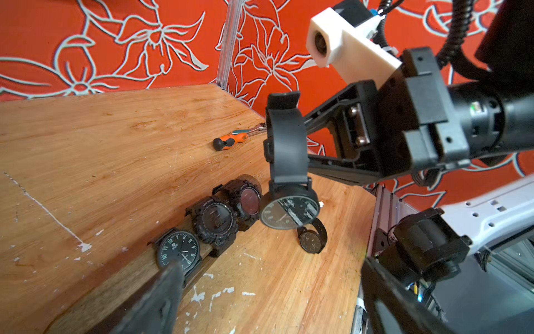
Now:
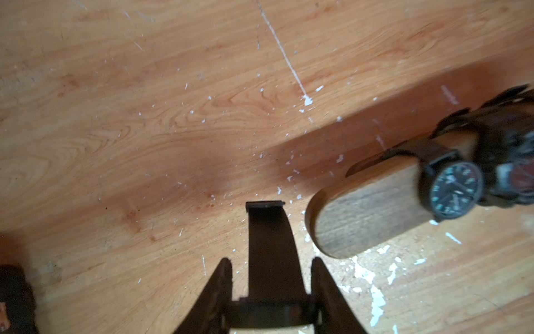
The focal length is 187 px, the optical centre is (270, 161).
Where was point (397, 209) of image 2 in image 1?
moved
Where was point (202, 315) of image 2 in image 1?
on the gripper
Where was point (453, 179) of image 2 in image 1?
moved
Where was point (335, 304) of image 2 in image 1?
on the gripper
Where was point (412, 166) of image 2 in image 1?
moved
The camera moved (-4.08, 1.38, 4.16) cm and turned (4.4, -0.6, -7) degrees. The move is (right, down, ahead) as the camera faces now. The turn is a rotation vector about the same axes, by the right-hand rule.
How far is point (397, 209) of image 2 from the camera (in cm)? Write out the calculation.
Match in image 1: it moved, so can't triangulate
Estimated depth ~ 12.9 cm
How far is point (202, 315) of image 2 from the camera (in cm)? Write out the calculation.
Match in image 1: it moves with the camera, so can't triangulate
Estimated depth ~ 6.2 cm
